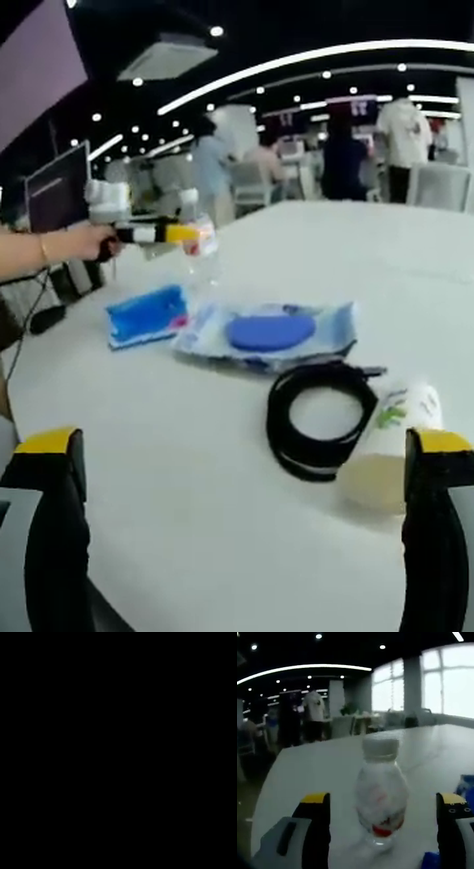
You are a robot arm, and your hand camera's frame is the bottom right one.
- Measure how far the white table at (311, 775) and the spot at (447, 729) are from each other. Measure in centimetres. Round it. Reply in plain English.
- The white table at (311, 775) and the spot at (447, 729) are 146 cm apart.
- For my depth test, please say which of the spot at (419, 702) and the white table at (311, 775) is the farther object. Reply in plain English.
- When the spot at (419, 702) and the white table at (311, 775) are compared by camera distance, the farther is the spot at (419, 702).
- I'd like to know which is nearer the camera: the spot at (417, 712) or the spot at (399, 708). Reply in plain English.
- From the camera's viewpoint, the closer of the spot at (417, 712) and the spot at (399, 708) is the spot at (417, 712).
